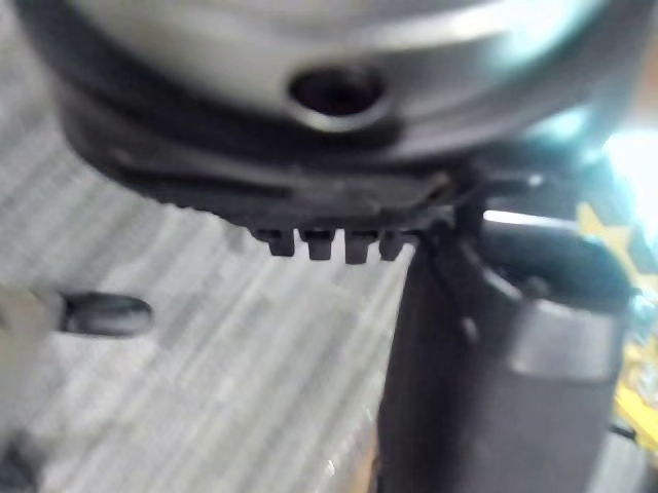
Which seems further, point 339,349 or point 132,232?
point 339,349

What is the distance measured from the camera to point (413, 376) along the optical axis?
2.68 inches

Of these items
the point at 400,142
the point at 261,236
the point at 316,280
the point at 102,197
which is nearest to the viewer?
the point at 400,142

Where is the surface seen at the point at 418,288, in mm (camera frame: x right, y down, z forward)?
(17, 6, 70)

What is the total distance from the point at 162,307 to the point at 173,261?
0.089 m

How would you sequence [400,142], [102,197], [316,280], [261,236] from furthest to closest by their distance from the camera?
[316,280] → [102,197] → [261,236] → [400,142]

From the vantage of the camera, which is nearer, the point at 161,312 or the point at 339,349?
the point at 161,312

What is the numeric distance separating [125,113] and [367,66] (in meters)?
0.038

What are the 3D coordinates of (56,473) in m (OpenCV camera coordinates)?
(-0.487, 0.359, 0.504)

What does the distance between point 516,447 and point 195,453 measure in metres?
0.748

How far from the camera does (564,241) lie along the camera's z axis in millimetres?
51

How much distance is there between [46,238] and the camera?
49.9 centimetres

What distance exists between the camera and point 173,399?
0.598 metres

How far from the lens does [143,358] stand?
57.1cm

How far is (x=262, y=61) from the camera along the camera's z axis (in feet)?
0.145

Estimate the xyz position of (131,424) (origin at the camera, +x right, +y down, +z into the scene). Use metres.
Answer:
(-0.394, 0.301, 0.568)

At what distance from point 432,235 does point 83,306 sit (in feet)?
2.114

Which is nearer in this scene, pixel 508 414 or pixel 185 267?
pixel 508 414

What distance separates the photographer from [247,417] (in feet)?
2.183

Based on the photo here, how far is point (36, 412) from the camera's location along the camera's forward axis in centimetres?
49.1

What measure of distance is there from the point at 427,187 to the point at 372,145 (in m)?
0.013

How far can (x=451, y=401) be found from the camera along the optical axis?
0.056 meters

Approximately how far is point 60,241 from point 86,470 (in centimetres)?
40.0
